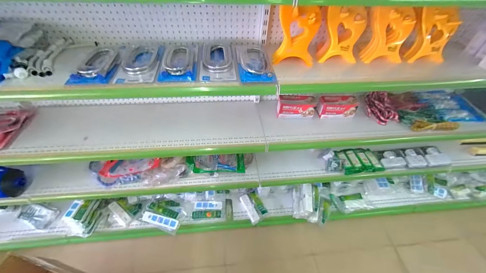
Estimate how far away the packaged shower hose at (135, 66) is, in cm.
82.8
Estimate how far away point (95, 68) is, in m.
0.789
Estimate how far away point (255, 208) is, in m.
1.578
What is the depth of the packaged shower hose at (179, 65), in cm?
88.0
